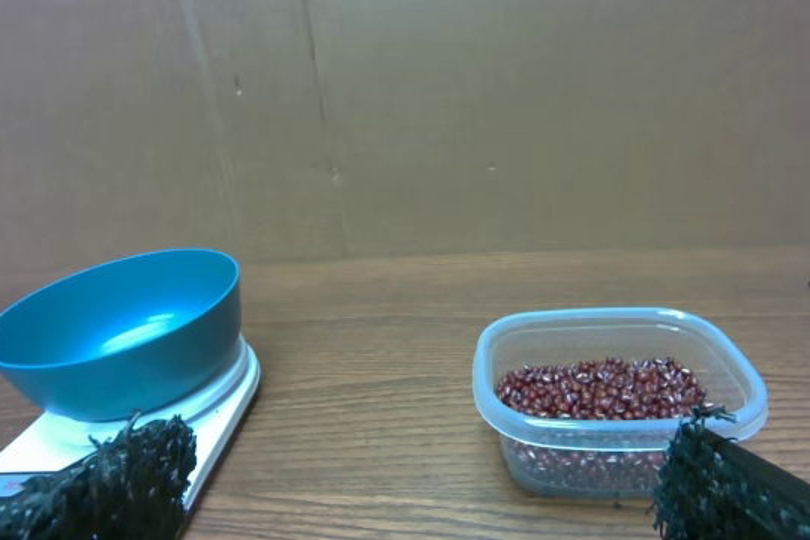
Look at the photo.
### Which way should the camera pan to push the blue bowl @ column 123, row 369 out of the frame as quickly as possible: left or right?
right

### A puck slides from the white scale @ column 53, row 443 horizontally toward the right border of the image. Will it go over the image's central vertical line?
yes

